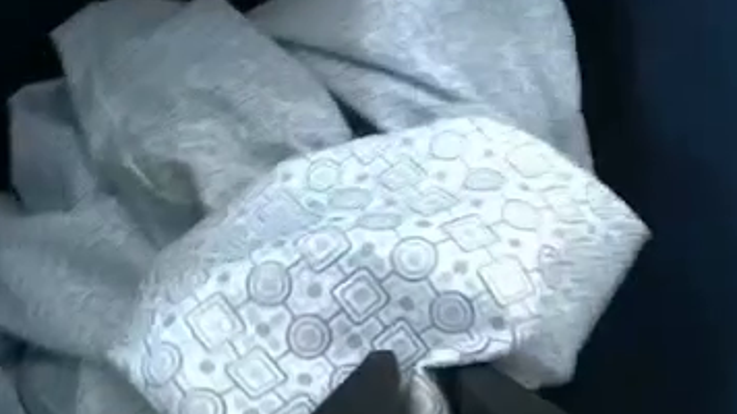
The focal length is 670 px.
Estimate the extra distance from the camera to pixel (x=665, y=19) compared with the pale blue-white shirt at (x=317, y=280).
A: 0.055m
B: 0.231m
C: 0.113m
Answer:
C
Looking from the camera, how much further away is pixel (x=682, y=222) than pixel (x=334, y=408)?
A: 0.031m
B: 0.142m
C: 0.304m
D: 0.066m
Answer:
B
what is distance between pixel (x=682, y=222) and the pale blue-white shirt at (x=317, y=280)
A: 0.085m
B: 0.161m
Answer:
B
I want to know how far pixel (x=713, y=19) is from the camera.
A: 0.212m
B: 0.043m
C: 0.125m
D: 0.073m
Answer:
A
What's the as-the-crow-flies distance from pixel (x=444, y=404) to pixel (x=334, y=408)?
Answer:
0.019m
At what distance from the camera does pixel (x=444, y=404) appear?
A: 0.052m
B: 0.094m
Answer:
B
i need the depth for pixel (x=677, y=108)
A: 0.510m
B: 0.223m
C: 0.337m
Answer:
B
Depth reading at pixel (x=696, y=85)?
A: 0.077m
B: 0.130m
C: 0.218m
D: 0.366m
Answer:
C
